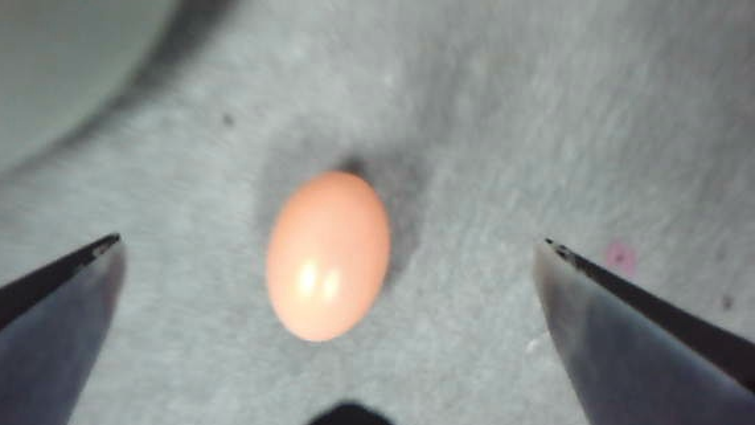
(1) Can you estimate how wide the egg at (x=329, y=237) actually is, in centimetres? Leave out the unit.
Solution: 4.2
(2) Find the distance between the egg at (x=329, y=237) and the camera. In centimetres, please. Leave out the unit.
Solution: 20.0
